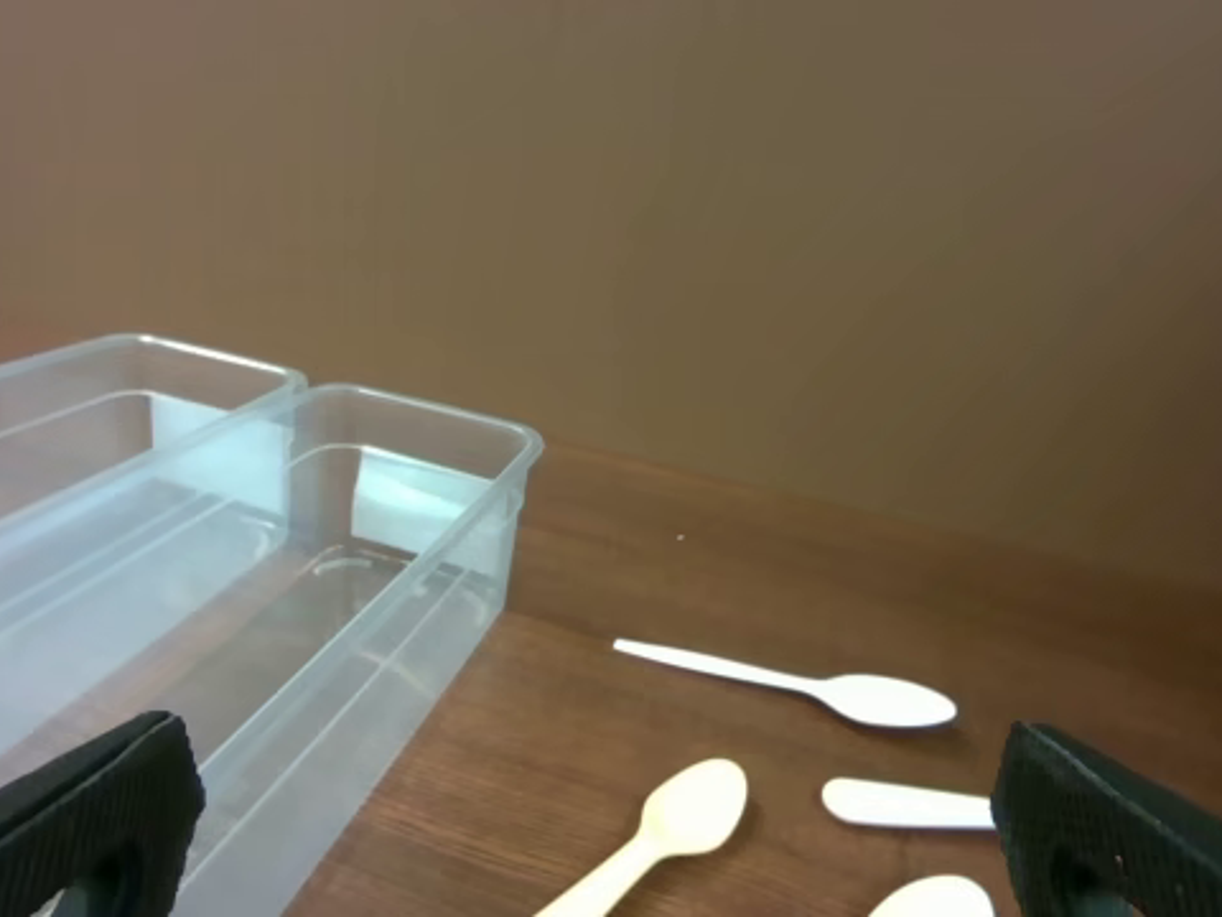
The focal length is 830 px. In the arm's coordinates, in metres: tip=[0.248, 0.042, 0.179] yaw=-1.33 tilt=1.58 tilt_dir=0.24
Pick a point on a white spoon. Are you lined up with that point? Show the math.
White spoon: at (793, 676)
Going straight down, the gripper lands: below the picture
Gap right in the picture ≈ 0.128 m
Gap up in the picture ≈ 0.271 m
Picture right, in the arm's axes = (cos(yaw), sin(yaw)) = (cos(-1.33), sin(-1.33)) = (0.238, -0.971)
Picture up, in the arm's axes = (-sin(yaw), cos(yaw)) = (0.971, 0.238)
Move = gap right · picture right + gap up · picture up = 0.128 · (0.238, -0.971) + 0.271 · (0.971, 0.238) = (0.294, -0.060) m
New position = tip + move = (0.248, 0.042) + (0.294, -0.060) = (0.542, -0.018) m
Distance to move = √(0.294² + (-0.060)²) = 0.300 m
Lined up (within 0.02 m)? 0.300 ≥ 0.02, so no
